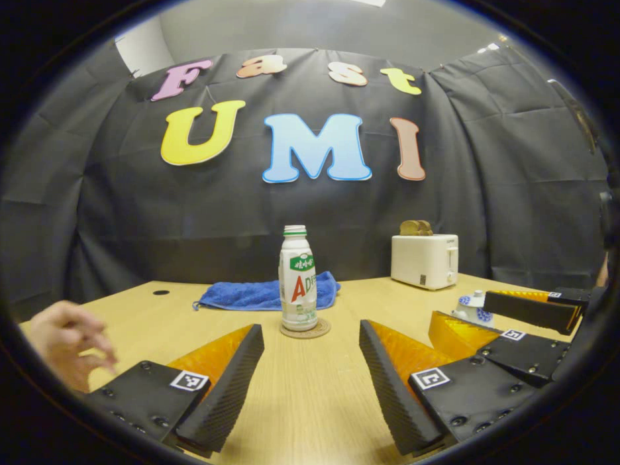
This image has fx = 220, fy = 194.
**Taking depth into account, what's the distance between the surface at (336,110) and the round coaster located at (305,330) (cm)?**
87.0 cm

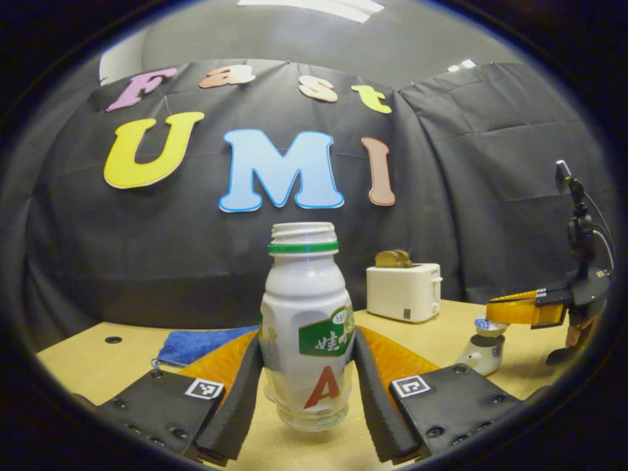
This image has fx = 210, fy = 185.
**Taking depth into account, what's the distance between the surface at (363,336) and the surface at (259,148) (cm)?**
65.0 cm

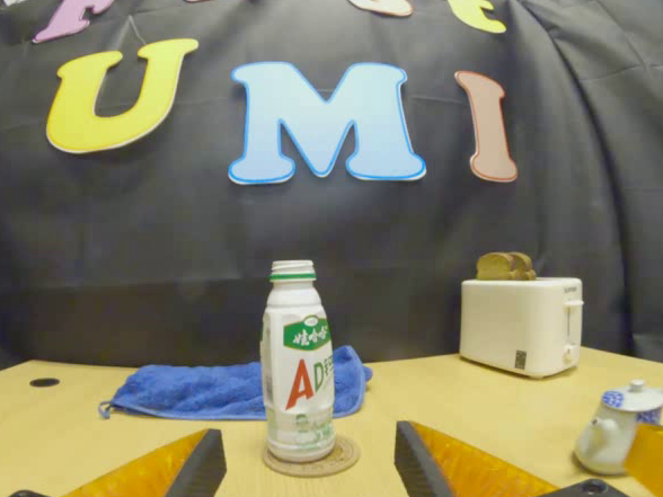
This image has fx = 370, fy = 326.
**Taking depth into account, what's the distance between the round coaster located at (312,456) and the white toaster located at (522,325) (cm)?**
43.8 cm

